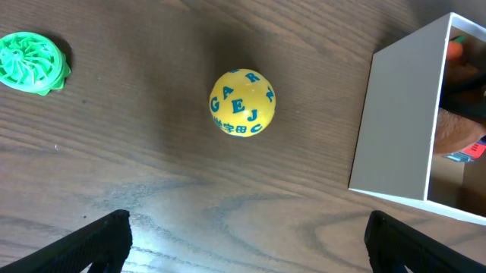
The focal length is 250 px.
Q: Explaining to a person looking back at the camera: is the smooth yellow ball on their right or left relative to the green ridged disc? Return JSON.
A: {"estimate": "left"}
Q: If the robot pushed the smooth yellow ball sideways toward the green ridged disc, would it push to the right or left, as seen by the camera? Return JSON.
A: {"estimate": "left"}
